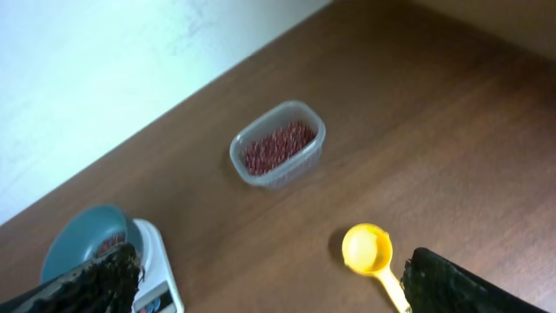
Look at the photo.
> The yellow scoop sideways from the fingers: how far? Reply in plain English.
12.3 cm right, approximately.
> If we only count the gripper's forward direction, how far is the yellow scoop from the fingertips? Reply in plain English.
That'd be 23.1 cm.
